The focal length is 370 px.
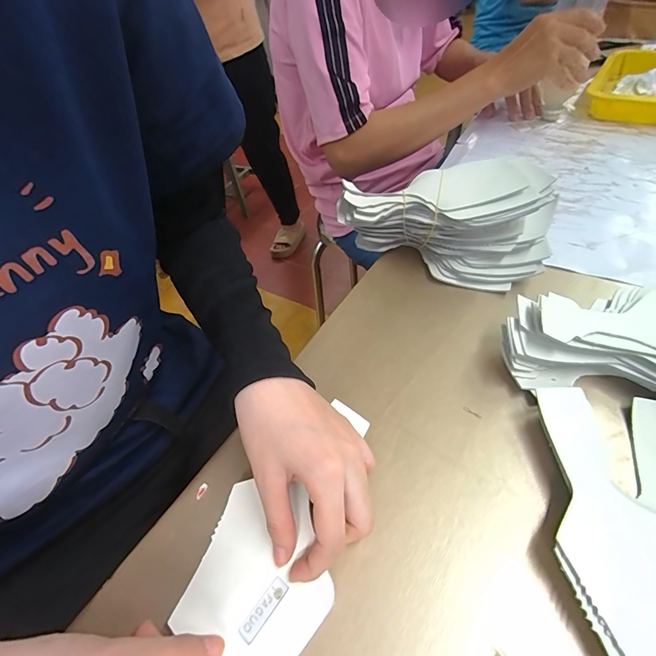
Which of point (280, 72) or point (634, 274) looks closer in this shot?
point (634, 274)

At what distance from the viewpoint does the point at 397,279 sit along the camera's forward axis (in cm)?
40.3

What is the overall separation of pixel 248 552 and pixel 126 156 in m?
0.257

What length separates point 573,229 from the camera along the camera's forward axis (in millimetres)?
414

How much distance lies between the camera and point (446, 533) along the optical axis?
0.240 metres

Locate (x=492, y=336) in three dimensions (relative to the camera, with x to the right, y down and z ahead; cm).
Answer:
(14.8, 0.8, 33.3)

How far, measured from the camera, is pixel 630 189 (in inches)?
17.43

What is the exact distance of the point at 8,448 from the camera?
23.1cm

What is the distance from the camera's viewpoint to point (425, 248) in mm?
404

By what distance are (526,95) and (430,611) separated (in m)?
0.716

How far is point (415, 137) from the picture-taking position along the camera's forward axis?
21.02 inches

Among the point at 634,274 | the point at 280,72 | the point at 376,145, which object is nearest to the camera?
the point at 634,274

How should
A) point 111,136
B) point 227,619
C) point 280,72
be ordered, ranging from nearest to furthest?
point 111,136, point 227,619, point 280,72

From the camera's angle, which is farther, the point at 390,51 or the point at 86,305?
the point at 390,51

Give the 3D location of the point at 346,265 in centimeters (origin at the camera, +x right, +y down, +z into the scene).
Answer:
(6.9, -23.7, 140.1)

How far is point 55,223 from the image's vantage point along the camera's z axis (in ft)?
0.631

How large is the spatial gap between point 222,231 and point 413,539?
0.995 feet

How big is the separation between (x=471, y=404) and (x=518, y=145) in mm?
461

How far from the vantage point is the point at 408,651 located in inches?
8.05

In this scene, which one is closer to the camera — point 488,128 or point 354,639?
point 354,639

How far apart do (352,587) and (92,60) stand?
320 mm

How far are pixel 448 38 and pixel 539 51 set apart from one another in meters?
0.319

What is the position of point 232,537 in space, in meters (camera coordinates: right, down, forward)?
(-0.065, 0.143, 0.252)
